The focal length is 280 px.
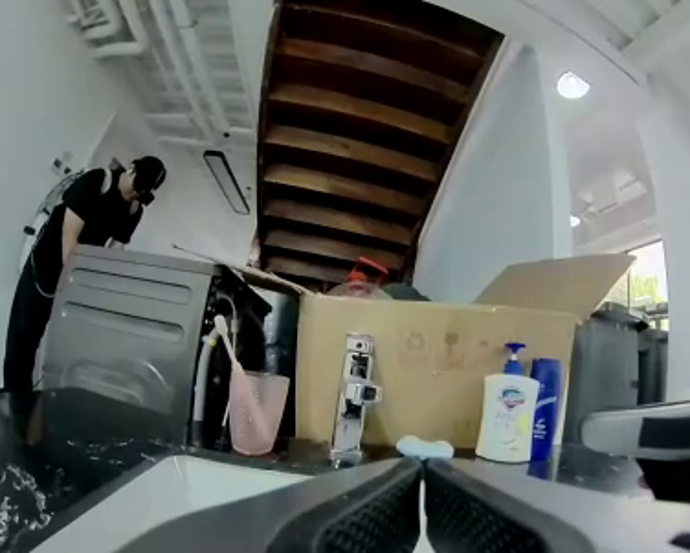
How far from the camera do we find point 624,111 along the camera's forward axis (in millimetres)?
1089

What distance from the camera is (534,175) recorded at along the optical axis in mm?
955

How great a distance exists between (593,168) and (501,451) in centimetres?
200.4

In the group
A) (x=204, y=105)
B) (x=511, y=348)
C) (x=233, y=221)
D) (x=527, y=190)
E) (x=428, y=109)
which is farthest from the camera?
(x=233, y=221)

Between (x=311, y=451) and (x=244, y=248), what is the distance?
4078mm

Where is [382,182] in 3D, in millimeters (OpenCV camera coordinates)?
(265, -720, 2101)

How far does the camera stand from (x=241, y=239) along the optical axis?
13.539ft

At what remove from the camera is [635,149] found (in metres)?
1.182

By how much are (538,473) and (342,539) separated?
0.418 metres

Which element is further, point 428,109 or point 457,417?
point 428,109

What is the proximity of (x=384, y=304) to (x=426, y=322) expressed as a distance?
76 mm

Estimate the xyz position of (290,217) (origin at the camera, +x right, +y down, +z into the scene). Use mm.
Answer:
(-441, -473, 2313)

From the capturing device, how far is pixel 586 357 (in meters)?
0.778

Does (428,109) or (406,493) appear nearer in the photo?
(406,493)

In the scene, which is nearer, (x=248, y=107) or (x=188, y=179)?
(x=248, y=107)

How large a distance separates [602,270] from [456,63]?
161.3cm

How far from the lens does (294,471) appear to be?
0.300 meters

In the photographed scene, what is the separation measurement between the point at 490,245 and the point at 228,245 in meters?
3.550

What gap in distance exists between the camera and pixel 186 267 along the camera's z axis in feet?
2.294

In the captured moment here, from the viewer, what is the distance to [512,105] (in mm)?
1262

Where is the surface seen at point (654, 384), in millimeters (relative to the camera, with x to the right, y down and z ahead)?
(1607, 532, 804)

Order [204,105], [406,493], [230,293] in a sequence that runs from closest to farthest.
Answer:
1. [406,493]
2. [230,293]
3. [204,105]

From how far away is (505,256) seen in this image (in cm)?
106.6
